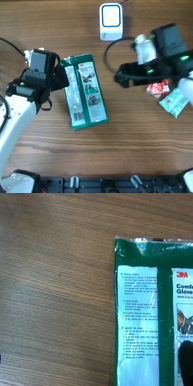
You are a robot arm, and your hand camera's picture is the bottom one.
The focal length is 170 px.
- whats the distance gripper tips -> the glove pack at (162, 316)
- About 6.2 in.
